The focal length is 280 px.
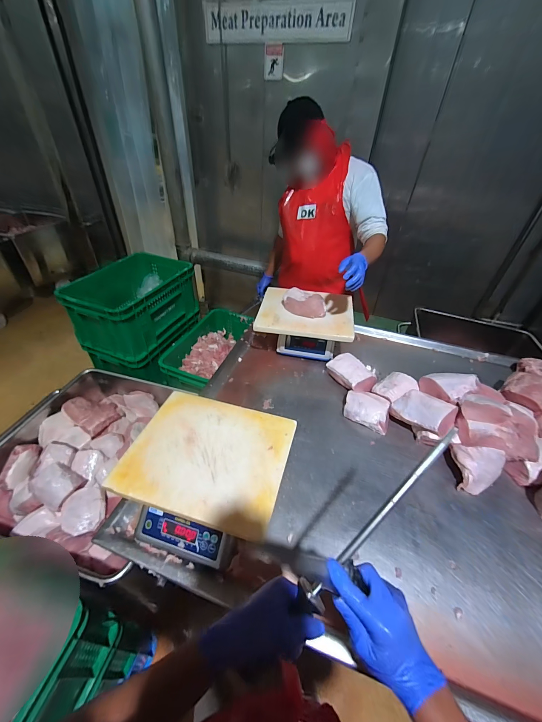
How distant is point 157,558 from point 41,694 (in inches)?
11.95

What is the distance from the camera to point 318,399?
1.018 m

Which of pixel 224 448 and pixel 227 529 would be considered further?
pixel 224 448

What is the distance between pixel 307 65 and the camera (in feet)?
5.746

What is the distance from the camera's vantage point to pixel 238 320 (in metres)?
1.588

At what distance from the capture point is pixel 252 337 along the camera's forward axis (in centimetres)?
128.4

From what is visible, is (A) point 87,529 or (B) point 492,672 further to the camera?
(A) point 87,529

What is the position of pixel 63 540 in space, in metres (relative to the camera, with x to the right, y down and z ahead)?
(-0.650, 0.563, 0.889)

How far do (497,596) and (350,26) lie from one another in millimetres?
2580

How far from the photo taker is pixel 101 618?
2.508 ft

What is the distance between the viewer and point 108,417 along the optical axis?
1.146m

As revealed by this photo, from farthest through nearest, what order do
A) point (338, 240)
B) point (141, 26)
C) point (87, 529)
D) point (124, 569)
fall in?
point (141, 26) > point (338, 240) > point (87, 529) > point (124, 569)

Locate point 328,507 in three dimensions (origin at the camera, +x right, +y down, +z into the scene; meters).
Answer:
(0.150, 0.382, 0.738)

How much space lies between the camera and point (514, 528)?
2.375 ft

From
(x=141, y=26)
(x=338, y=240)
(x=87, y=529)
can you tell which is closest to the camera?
(x=87, y=529)

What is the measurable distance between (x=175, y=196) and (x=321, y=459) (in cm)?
222.9

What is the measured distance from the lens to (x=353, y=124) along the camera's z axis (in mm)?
1787

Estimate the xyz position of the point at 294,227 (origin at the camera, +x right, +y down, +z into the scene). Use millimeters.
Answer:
(110, -633, 1347)

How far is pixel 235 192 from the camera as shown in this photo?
229.1 cm

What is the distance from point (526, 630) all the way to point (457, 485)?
0.293m

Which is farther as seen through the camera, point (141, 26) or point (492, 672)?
point (141, 26)

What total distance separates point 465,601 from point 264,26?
2.787 m

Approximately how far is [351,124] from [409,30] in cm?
70.8
